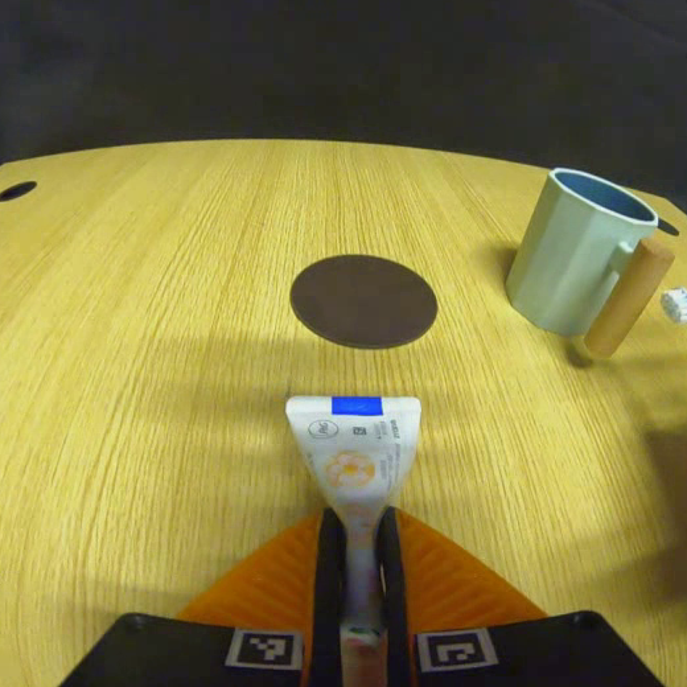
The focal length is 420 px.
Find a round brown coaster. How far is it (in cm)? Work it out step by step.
Pixel: (362, 301)
Opposite edges: (289, 302), (436, 302)
Span in pixels = 436 - 289 = 147 px
Actual span ~ 9.6 cm
Distance = focal length * actual span / span in pixels = 420 * 9.6 / 147 = 27.4 cm
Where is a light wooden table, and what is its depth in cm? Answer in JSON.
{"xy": [68, 381], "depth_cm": 19.8}
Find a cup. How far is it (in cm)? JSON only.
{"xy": [576, 249], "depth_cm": 22.0}
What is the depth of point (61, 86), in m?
0.33
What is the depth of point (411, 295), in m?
0.28
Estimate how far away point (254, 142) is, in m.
0.46
